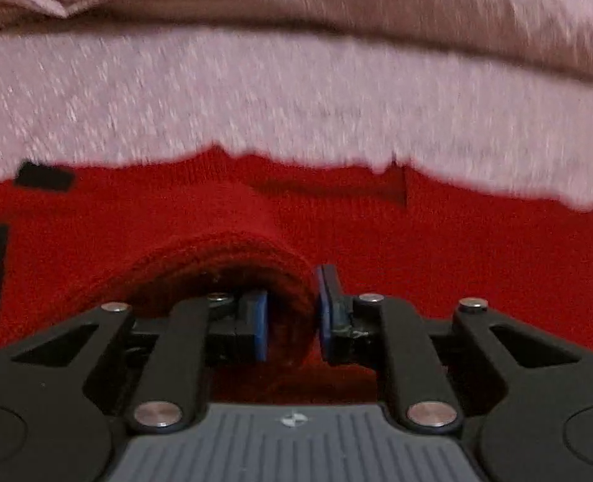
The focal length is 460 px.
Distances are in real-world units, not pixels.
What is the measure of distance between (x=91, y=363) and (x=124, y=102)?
33.5 centimetres

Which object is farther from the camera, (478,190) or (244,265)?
(478,190)

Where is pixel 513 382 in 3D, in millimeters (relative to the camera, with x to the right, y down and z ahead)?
(35, 24, 68)

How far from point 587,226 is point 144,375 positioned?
324mm

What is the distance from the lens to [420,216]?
302 millimetres

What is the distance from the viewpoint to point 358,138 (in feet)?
1.246

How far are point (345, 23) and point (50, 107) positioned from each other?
1.190ft

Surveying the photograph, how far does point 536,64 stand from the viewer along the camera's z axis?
59.6cm

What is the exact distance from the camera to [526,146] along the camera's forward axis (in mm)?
423

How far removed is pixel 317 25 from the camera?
543 mm

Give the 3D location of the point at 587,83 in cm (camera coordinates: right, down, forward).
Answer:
(48.1, -24.0, 62.1)

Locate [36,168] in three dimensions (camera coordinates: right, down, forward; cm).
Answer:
(-15.5, -3.8, 24.4)

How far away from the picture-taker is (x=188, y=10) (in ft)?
1.541

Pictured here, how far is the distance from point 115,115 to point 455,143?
0.300m

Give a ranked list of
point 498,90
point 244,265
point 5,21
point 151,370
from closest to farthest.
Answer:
point 151,370 → point 244,265 → point 5,21 → point 498,90

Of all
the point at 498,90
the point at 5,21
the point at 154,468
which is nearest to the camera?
the point at 154,468

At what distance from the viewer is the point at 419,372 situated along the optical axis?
7.6cm

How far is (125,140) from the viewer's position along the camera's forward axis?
1.078 feet

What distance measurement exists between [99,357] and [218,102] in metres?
0.338

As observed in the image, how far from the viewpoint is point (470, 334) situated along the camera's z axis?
8.8cm

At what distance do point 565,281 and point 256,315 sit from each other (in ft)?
0.771

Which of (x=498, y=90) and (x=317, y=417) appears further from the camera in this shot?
(x=498, y=90)

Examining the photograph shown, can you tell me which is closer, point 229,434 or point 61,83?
point 229,434
